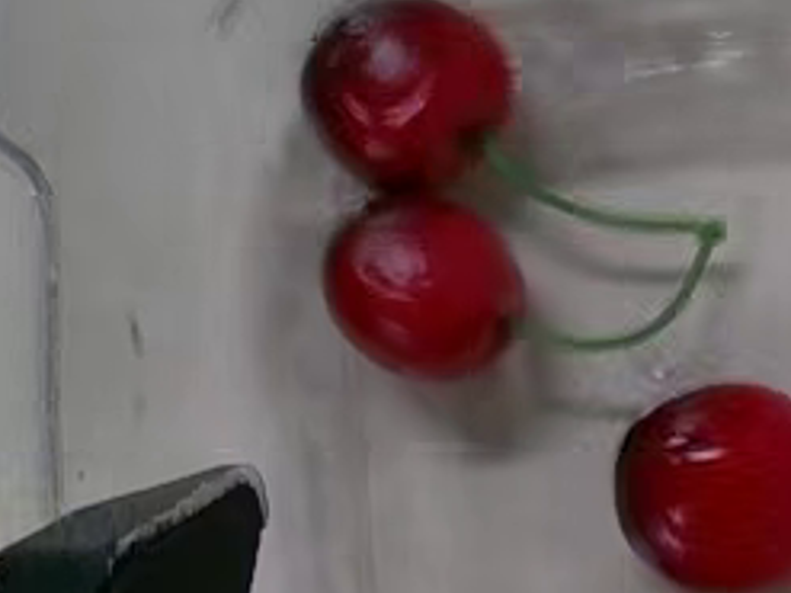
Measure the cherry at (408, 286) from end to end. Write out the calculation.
Real size ≈ 2.9 cm
Endpoints: (325, 286), (523, 286)
Apparent size = 523 - 325 = 198 px
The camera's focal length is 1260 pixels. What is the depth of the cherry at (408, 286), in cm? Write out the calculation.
Distance = focal length × real size / apparent size = 1260 × 2.9 / 198 = 18.5 cm
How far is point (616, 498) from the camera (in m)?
0.188
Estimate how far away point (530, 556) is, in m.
0.203
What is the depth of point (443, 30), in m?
0.186
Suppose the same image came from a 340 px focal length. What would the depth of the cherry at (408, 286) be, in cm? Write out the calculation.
Distance = focal length × real size / apparent size = 340 × 2.9 / 198 = 5.0 cm
